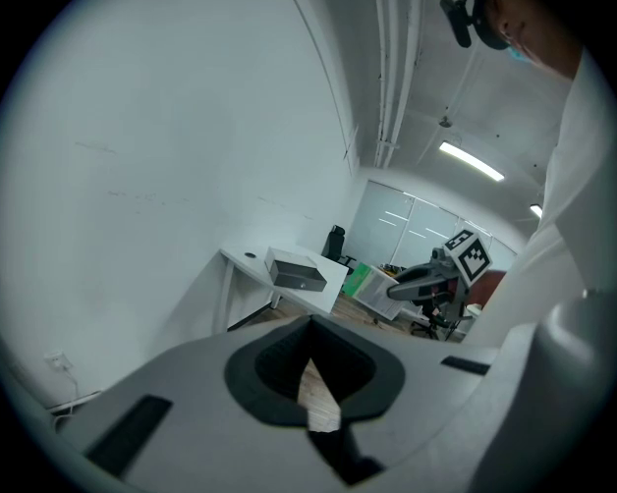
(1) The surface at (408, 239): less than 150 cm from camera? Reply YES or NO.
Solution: NO
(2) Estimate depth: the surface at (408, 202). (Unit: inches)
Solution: 87.4 in
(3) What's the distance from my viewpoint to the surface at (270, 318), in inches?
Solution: 50.4 in
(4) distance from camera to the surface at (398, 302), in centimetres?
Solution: 24.3 cm
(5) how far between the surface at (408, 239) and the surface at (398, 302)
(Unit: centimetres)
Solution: 253.9 cm
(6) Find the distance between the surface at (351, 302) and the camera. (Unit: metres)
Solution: 2.101 m
